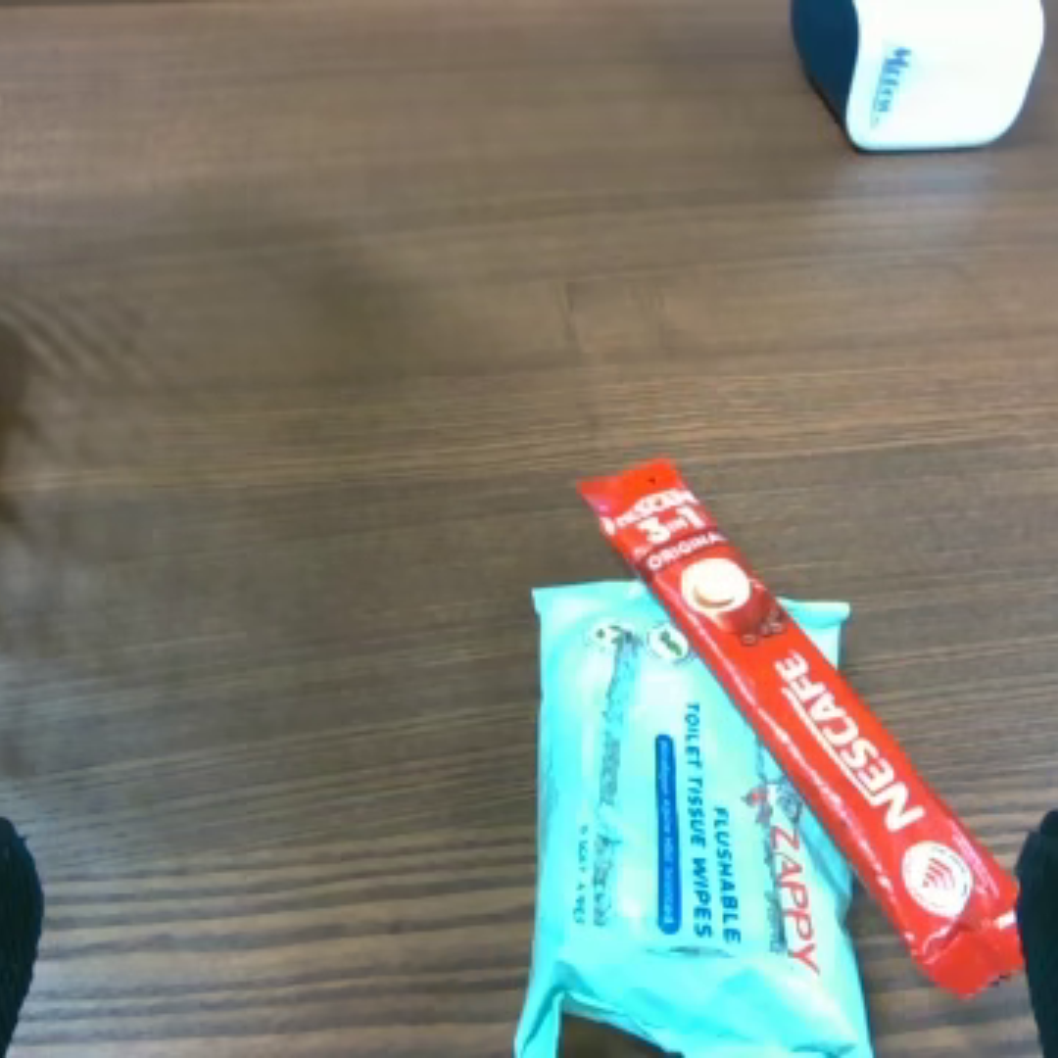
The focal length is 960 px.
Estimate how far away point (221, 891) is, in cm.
22.7
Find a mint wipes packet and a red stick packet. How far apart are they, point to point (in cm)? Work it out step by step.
Mint wipes packet: at (695, 953), depth ≈ 18.8 cm
Red stick packet: at (930, 871), depth ≈ 20.0 cm
Gap across the image ≈ 5.3 cm
Depth gap = 20.0 − 18.8 = 1.2 cm
Total distance = √(gap across the image² + depth gap²) = √(5.3² + 1.2²) = 5.4 cm
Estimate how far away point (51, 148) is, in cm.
43.1
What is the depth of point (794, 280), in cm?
38.6
